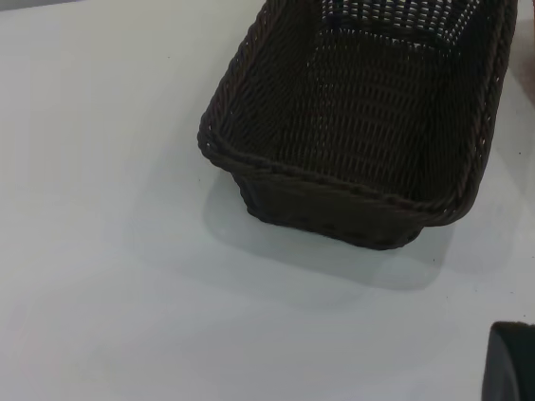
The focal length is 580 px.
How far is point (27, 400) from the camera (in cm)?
40.0
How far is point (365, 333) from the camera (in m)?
0.43
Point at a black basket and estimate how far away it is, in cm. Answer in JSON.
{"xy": [348, 120], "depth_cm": 53.9}
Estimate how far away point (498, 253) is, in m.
0.48
